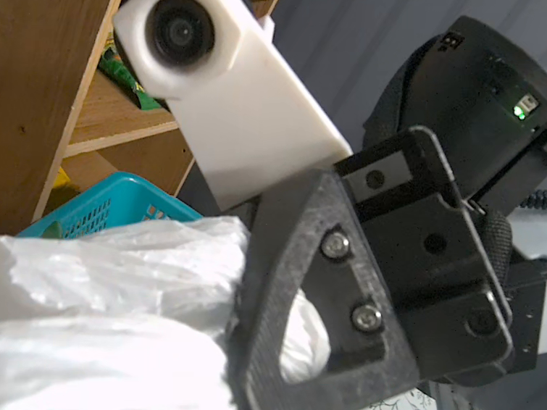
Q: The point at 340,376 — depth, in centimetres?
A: About 12 cm.
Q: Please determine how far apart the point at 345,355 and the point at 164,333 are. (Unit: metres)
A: About 0.07 m.
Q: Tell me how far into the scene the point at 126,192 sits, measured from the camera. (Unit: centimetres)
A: About 51 cm.
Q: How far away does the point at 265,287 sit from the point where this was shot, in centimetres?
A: About 11 cm.
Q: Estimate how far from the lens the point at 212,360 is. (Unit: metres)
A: About 0.09 m.
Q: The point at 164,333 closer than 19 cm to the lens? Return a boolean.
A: True
